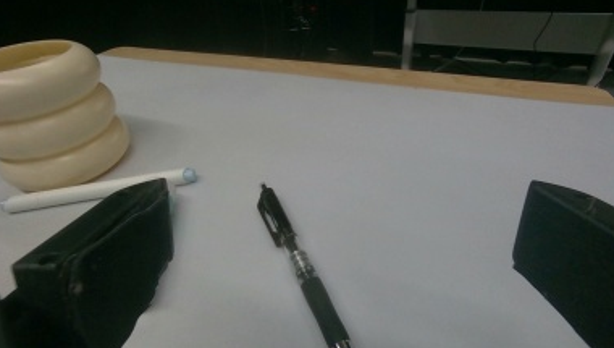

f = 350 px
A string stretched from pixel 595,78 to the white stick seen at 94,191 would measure 173 cm.
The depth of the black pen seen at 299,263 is 20 cm.
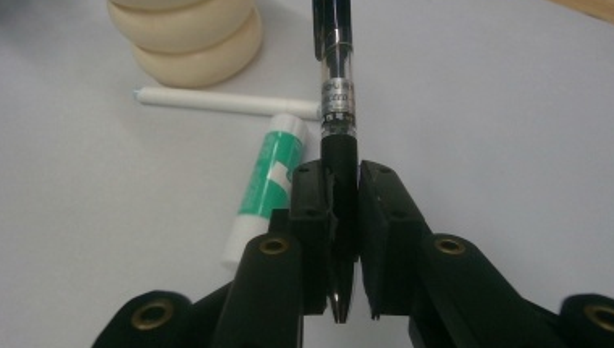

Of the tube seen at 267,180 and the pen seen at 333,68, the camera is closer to the pen.
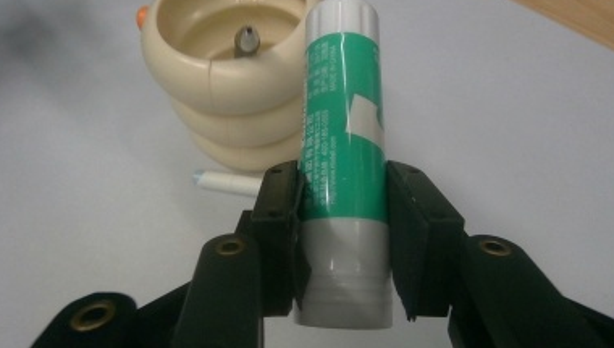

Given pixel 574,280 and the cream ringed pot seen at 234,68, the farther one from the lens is pixel 574,280.
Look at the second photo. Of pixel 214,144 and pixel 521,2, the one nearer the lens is pixel 214,144.
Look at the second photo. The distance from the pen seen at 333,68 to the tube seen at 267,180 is 9 cm.
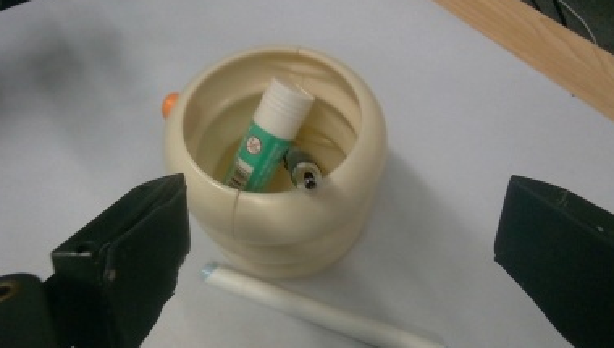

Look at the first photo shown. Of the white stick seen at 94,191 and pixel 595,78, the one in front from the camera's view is the white stick seen at 94,191.
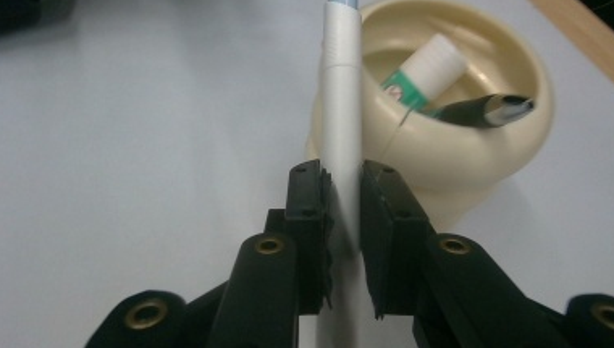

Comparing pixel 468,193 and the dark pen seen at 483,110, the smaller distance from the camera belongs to the dark pen seen at 483,110.
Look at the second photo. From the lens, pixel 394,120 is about 24 cm away.
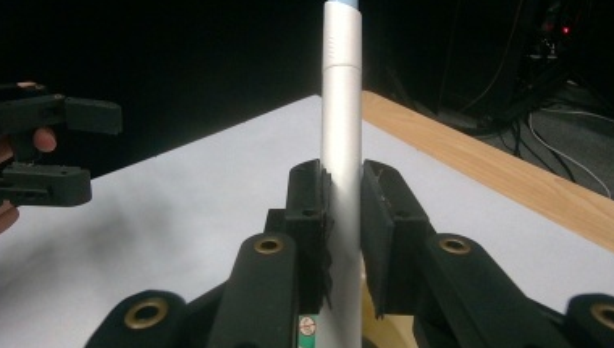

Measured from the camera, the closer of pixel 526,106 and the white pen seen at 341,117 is the white pen seen at 341,117.
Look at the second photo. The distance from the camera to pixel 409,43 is 28 cm.
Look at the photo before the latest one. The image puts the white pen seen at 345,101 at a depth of 10 cm.
